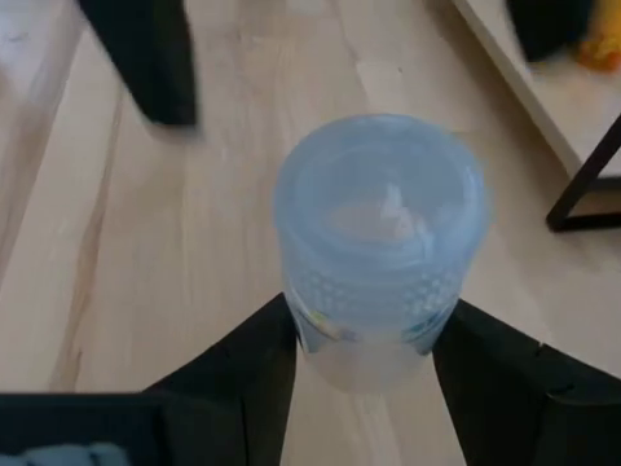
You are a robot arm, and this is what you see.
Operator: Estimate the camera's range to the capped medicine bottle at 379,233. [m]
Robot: 0.055 m from the camera.
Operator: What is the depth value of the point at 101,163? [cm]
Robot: Maybe 28.0 cm.
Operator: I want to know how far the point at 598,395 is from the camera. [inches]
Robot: About 2.2 in.
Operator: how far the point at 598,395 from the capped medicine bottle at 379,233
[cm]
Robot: Looks like 3.7 cm.
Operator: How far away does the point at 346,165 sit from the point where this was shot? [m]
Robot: It's roughly 0.062 m from the lens.
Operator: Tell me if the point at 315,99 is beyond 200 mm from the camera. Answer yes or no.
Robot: Yes.
